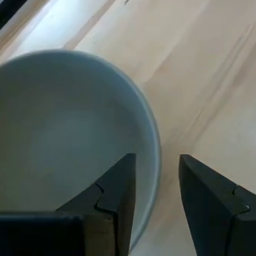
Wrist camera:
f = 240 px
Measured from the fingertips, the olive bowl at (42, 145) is 118 mm away.
